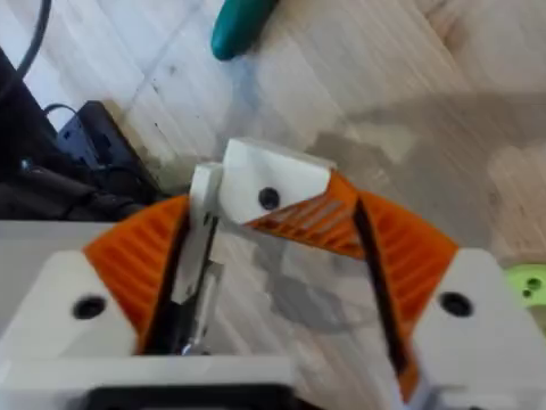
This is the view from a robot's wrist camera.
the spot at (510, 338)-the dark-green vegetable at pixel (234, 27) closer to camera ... the spot at (510, 338)
